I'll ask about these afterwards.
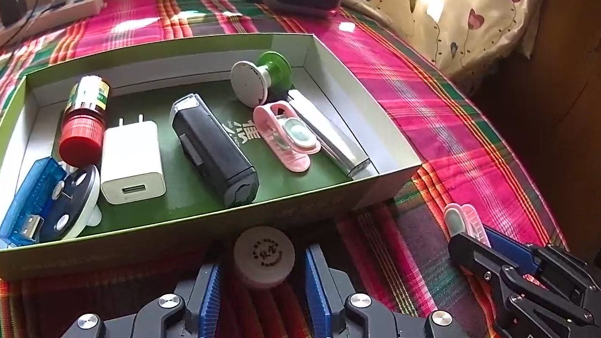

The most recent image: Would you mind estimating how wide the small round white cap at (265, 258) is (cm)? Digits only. 2.6
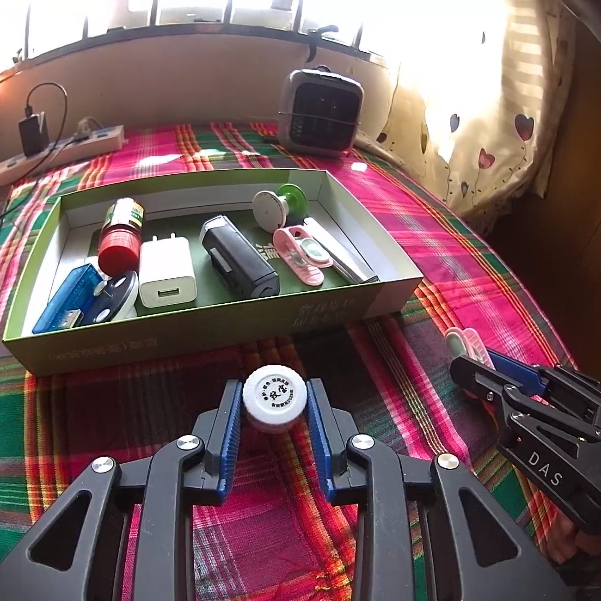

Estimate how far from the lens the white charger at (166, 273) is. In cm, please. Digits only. 14.9
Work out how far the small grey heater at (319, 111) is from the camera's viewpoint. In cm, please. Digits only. 32.0
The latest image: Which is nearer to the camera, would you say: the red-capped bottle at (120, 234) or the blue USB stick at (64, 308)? blue USB stick
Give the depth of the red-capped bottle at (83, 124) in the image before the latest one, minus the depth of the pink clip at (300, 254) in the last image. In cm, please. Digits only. -5.4
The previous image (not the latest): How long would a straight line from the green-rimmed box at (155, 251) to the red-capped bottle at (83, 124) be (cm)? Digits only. 8.1
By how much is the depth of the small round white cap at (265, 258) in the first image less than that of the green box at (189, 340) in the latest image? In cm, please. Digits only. 2.2
